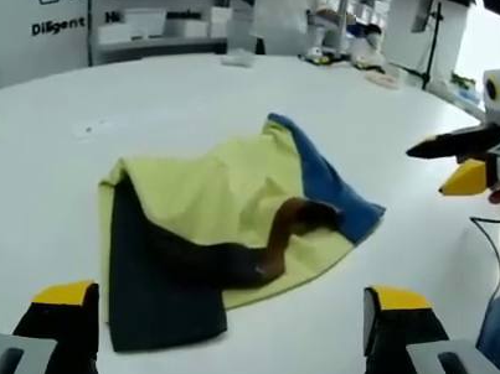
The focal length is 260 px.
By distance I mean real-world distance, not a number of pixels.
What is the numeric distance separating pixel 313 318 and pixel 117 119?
444mm

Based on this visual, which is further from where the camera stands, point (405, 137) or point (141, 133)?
point (405, 137)

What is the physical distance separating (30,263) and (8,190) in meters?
0.15

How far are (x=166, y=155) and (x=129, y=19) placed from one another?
2070 mm

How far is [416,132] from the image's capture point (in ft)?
2.06

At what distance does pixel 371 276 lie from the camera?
9.19 inches

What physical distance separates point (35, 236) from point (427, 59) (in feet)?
7.85

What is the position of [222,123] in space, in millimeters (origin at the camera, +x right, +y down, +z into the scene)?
(-49, -116, 468)

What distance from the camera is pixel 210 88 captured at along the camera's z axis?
2.081ft

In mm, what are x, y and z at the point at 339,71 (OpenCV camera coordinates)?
(466, -584, 1201)

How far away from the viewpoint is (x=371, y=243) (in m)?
0.27

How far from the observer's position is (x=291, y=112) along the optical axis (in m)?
0.56

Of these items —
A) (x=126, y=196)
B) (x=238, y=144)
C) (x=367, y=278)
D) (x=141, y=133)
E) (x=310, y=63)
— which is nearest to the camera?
(x=367, y=278)

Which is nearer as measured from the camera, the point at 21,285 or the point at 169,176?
the point at 21,285

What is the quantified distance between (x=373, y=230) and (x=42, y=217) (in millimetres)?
379

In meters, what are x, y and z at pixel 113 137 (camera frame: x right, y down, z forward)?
(-0.217, -0.077, 0.375)

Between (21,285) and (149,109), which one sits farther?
(149,109)

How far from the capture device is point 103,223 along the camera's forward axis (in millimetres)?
237

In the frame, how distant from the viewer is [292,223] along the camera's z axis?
0.842 ft

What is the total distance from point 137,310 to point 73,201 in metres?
0.16

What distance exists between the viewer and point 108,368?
0.13 meters

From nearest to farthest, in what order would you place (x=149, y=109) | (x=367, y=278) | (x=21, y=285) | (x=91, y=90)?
(x=21, y=285), (x=367, y=278), (x=149, y=109), (x=91, y=90)

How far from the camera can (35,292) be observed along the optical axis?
0.16 meters
